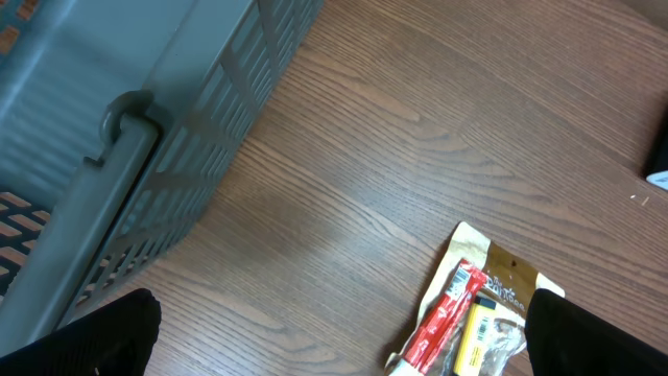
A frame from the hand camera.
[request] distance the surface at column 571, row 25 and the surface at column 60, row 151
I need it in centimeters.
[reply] 61.2
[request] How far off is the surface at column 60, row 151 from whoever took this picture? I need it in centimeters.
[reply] 36.1
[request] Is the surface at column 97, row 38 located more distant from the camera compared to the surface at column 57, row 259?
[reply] Yes
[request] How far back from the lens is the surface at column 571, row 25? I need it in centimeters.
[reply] 41.3
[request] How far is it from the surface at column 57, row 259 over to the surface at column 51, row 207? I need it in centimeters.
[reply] 30.8
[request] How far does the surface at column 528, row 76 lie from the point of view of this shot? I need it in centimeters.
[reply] 40.8
